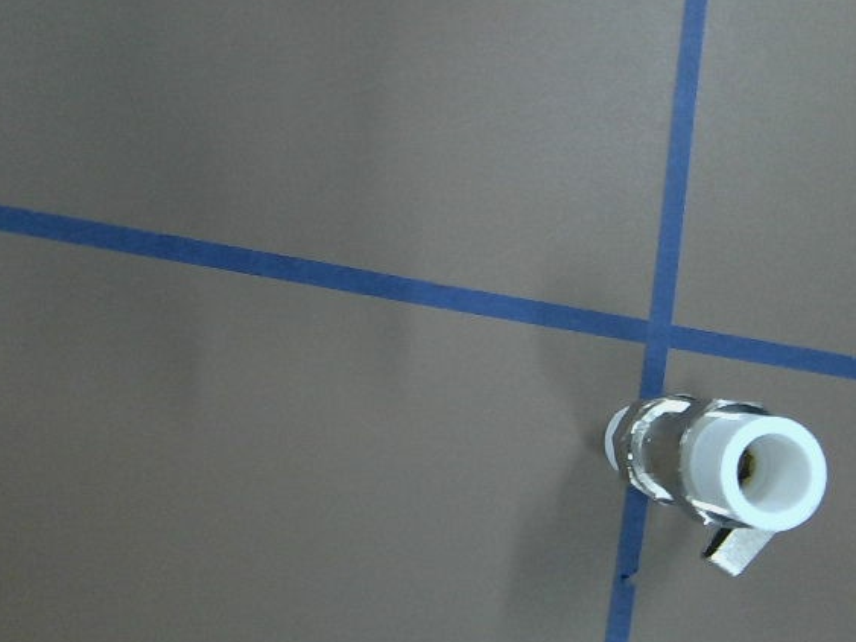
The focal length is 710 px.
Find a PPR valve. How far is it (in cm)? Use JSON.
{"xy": [729, 461], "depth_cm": 20.7}
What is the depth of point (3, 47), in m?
0.28
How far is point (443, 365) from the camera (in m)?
0.29
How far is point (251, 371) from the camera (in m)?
0.28
